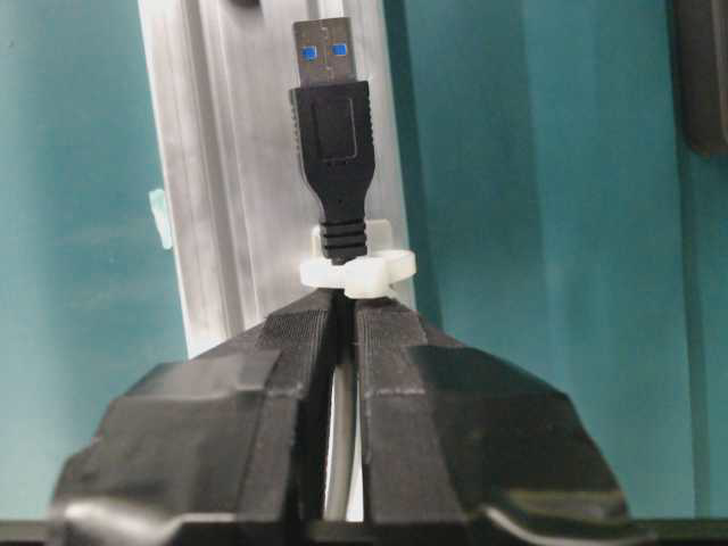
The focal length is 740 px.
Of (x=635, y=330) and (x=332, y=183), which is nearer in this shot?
(x=332, y=183)

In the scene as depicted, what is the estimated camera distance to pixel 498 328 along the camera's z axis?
0.226 m

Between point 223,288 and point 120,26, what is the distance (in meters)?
0.079

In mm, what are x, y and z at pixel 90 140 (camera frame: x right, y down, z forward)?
(-75, -40, 207)

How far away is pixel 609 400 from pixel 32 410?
175 mm

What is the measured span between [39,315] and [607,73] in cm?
18.1

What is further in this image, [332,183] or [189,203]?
[189,203]

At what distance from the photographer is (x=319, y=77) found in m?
0.153

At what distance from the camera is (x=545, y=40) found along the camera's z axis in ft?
0.710

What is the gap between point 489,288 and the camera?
22.4 centimetres

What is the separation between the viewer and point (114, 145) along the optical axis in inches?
8.16

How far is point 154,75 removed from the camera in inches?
7.35

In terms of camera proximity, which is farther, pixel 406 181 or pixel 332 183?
pixel 406 181

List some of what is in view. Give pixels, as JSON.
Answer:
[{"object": "USB cable", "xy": [332, 125]}]

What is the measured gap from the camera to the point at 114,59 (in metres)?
0.204

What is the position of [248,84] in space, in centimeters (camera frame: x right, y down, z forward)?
(-2.8, -5.1, 18.8)

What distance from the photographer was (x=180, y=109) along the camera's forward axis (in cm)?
18.7

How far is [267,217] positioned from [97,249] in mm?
54
